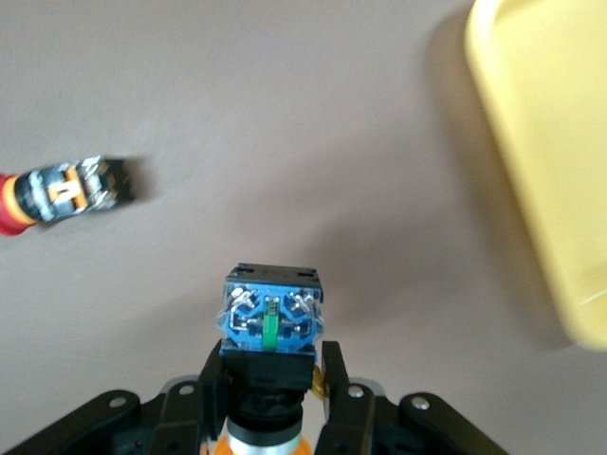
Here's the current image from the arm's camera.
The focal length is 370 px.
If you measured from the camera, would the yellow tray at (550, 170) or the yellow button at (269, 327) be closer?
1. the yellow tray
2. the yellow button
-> 2
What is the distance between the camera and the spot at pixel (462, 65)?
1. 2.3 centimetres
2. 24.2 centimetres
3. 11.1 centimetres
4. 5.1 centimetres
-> 2
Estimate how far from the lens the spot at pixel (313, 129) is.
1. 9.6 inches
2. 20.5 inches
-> 1
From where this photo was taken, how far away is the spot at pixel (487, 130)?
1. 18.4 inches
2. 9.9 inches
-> 2
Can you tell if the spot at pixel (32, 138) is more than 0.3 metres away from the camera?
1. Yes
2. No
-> 2
